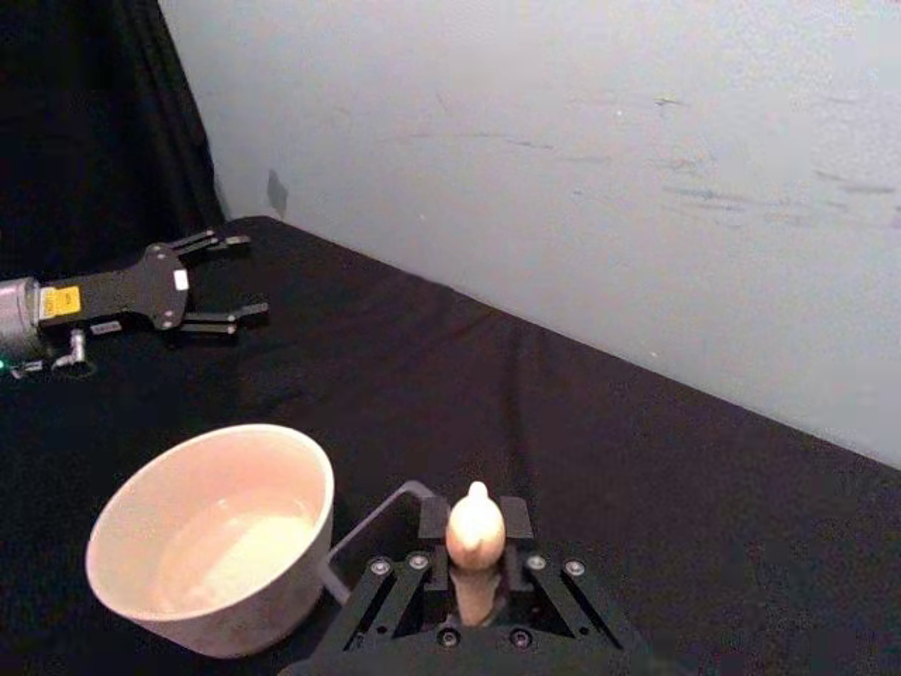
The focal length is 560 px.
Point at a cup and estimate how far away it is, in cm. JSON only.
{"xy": [207, 548], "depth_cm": 34.4}
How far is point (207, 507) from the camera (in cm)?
35.6
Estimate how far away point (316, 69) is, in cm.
64.0
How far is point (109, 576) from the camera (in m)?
0.274
